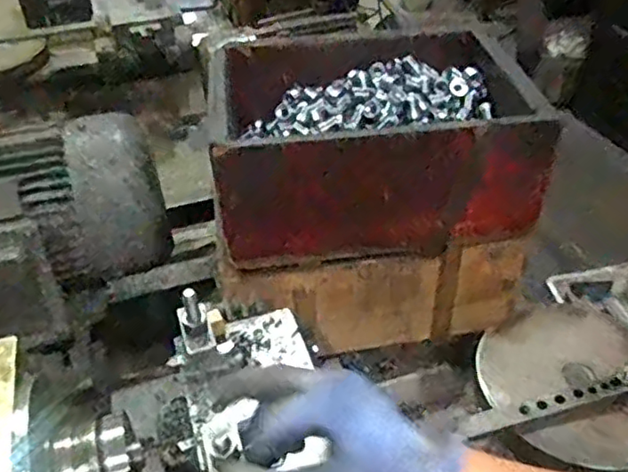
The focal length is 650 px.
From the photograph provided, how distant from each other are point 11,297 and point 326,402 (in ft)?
1.383

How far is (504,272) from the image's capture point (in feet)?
2.491

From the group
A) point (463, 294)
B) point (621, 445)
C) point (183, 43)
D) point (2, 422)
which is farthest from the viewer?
point (183, 43)

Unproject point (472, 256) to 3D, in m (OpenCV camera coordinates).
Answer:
(0.184, 0.024, 0.748)

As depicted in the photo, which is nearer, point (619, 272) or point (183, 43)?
point (619, 272)

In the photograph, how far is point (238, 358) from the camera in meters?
0.573

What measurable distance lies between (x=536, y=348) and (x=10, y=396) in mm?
479

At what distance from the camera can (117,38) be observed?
1.224 metres

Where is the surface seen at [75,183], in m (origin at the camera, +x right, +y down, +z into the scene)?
(-0.256, -0.057, 0.694)

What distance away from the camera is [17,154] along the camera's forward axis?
68.6cm

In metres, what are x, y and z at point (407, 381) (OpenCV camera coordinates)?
(0.093, 0.144, 0.639)

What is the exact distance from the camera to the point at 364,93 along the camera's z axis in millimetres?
762

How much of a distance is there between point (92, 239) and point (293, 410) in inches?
16.30

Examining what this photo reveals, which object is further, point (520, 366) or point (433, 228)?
point (433, 228)

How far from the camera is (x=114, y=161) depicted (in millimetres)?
705

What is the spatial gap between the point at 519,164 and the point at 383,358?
0.983ft

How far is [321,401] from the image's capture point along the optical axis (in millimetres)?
357

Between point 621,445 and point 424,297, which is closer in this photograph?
point 621,445

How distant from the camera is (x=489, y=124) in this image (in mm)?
636

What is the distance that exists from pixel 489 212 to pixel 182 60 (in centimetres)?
78.5

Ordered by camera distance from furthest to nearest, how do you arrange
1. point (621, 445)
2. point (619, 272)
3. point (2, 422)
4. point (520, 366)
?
point (619, 272)
point (520, 366)
point (621, 445)
point (2, 422)

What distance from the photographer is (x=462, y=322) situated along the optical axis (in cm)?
80.8

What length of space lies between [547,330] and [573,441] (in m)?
0.130
